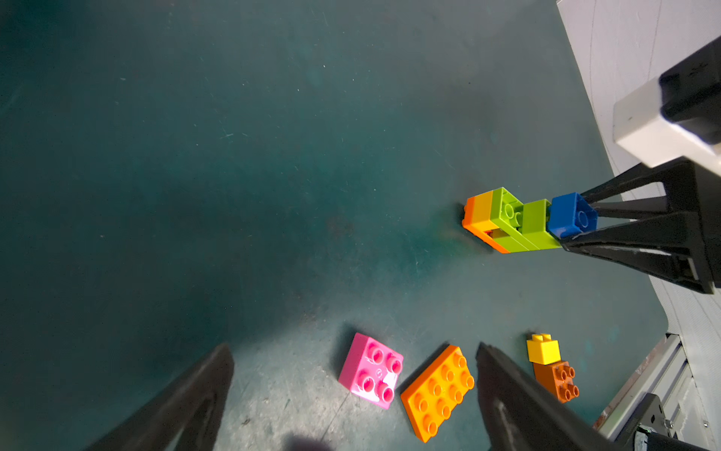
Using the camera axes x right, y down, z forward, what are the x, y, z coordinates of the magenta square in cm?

(1.1, 8.5, 15.8)

